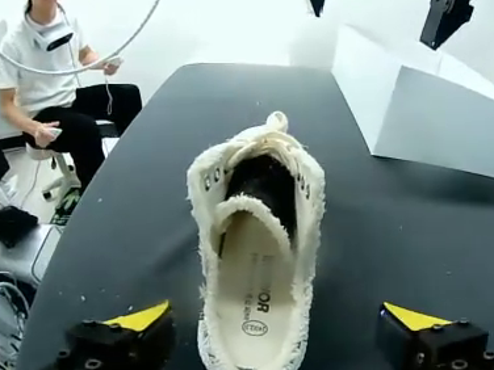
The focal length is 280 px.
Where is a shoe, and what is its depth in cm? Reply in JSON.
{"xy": [255, 185], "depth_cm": 20.1}
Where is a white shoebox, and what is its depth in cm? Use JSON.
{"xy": [422, 106], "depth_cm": 31.3}
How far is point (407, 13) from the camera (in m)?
1.080
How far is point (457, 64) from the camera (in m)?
0.487
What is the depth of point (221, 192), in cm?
18.3
